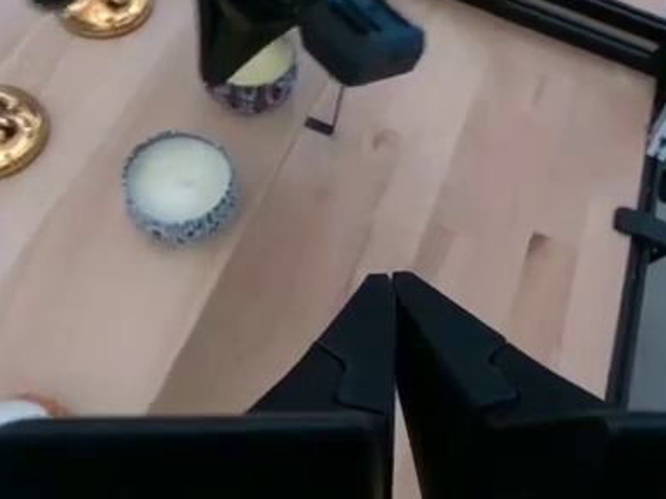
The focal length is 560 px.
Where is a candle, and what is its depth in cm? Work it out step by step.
Position in the image: (178, 172)
Opposite edges: (129, 212), (229, 162)
Size in pixels = √((229 - 129)² + (212 - 162)²) = 112 px
Physical size ≈ 5.9 cm
Depth = focal length · physical size / size in pixels = 560 · 5.9 / 112 = 29.5 cm
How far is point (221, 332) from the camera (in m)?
0.446
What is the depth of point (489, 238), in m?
0.519
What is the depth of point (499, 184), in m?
0.547
